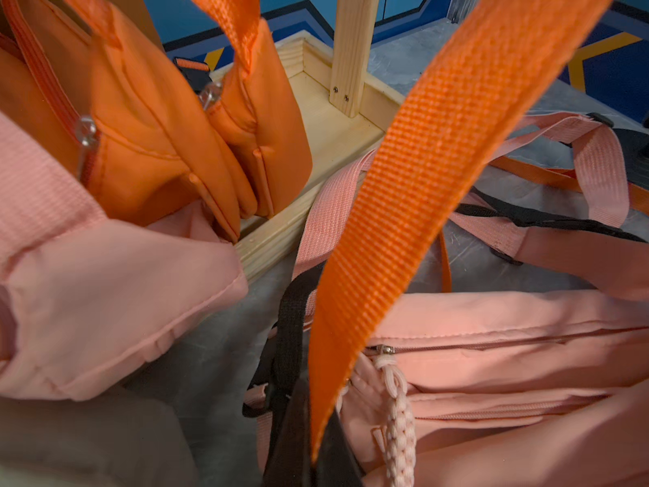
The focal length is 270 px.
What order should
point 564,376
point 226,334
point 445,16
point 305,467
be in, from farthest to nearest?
1. point 445,16
2. point 226,334
3. point 564,376
4. point 305,467

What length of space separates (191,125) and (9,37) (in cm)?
22.2

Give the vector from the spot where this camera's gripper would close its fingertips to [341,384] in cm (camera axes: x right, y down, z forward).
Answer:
(0.8, -1.9, -3.4)

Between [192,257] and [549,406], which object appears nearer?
[192,257]

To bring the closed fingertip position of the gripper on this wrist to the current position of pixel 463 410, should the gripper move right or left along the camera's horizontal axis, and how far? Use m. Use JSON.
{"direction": "right", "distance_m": 0.085}

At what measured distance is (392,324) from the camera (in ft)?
0.62

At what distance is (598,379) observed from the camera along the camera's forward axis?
17.4 centimetres

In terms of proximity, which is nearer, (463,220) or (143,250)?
(143,250)

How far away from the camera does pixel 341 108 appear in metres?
0.39

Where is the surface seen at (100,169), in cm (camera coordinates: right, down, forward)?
(-8.2, -2.5, 9.5)

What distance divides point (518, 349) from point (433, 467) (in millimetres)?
86

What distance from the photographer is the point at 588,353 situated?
180mm

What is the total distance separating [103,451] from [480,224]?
0.31 meters

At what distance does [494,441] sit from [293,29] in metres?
0.54

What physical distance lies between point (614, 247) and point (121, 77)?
0.30 metres

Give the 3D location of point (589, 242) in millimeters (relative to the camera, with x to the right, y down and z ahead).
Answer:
(214, -1, 230)

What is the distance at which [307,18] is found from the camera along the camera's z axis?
1.461ft

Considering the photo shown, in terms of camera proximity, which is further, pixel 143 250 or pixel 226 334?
pixel 226 334

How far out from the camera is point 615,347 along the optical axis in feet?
0.59

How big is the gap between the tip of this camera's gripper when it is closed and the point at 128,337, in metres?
0.08

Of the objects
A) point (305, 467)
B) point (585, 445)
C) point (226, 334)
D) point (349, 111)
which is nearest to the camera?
point (305, 467)

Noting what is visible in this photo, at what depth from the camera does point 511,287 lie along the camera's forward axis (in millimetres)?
276

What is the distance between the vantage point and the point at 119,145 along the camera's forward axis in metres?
0.09

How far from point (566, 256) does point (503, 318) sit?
0.11m

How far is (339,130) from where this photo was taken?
1.223 ft

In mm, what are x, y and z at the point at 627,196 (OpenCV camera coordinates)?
(300, -44, 283)

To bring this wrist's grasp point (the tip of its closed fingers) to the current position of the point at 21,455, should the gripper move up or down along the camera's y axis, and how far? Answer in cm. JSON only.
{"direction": "down", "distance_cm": 2.0}
